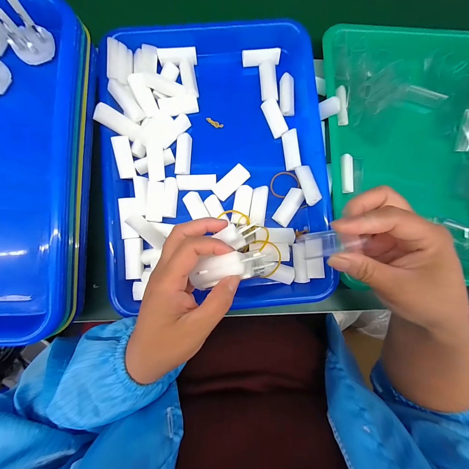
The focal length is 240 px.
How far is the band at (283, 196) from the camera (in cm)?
28.8
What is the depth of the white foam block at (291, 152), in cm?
28.6
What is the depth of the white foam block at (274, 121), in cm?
28.7
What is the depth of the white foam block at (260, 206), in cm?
27.7
